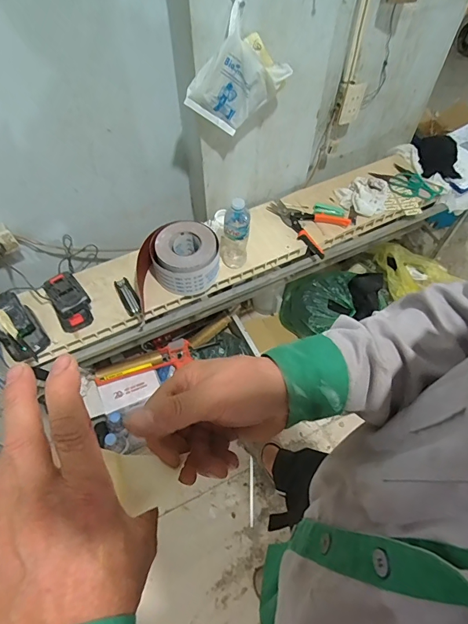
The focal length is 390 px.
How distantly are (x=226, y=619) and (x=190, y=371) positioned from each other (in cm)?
110.4

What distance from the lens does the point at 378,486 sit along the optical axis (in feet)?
0.92

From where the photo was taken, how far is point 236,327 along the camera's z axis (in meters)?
1.40

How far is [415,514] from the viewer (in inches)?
9.87

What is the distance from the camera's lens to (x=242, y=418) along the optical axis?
280 millimetres

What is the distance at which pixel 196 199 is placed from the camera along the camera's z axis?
1165 millimetres

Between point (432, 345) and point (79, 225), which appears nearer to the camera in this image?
point (432, 345)

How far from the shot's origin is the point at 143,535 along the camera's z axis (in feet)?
0.80

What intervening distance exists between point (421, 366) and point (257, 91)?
2.464 ft

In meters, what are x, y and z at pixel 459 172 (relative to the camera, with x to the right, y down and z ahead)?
(0.727, -0.451, 1.270)

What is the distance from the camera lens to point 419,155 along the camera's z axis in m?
1.29

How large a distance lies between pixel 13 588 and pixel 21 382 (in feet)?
0.35

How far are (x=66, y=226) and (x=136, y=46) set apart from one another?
1.616 feet

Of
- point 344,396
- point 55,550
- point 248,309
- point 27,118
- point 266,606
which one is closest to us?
point 55,550

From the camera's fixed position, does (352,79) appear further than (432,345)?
Yes

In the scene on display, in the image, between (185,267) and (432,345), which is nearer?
(432,345)

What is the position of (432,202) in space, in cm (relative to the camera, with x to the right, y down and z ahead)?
(62.1, -34.4, 123.5)

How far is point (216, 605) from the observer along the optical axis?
3.591ft

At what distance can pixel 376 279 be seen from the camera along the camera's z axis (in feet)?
4.73

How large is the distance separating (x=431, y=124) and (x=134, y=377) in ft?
5.59

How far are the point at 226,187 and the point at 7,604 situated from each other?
102.6cm

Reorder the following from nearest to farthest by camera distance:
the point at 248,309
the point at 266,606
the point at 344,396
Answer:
the point at 344,396
the point at 266,606
the point at 248,309

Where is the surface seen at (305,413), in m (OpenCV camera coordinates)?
(0.056, 0.079, 0.307)
